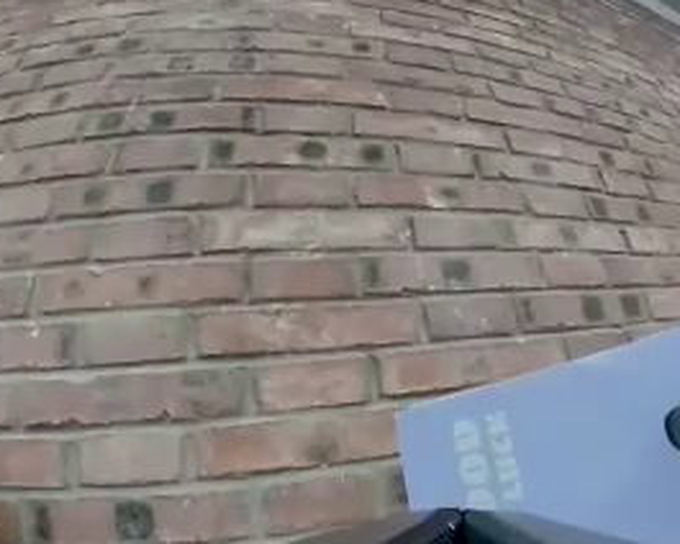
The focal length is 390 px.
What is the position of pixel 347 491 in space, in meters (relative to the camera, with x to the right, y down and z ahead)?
(-0.003, 0.212, 0.350)

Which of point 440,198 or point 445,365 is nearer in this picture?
point 445,365

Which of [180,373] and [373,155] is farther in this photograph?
[373,155]

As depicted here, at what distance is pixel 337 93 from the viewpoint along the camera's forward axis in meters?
0.577

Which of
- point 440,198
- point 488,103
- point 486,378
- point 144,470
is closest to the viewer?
point 144,470

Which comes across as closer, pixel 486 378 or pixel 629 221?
pixel 486 378

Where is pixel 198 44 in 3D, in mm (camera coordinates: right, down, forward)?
(-239, -356, 605)

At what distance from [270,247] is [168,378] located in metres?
0.175

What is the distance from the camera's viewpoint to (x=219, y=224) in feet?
1.534

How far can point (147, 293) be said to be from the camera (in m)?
0.427

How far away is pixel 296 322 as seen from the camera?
0.422m

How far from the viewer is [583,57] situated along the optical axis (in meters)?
0.744

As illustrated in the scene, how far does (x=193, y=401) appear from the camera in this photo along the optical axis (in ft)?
1.253

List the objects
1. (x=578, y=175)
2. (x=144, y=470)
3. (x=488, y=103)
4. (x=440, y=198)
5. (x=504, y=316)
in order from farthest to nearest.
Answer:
(x=488, y=103) > (x=578, y=175) > (x=440, y=198) > (x=504, y=316) > (x=144, y=470)

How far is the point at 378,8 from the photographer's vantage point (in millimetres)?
697

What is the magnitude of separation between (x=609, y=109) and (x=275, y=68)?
65.7 cm

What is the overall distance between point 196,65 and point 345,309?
446 mm

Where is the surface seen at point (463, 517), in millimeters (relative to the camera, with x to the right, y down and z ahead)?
(30, 67, 89)

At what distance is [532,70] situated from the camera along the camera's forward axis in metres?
0.677

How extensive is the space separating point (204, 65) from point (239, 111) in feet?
0.401

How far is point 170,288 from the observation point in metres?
0.431

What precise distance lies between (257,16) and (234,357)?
58.0 cm

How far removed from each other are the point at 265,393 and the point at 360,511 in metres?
0.149
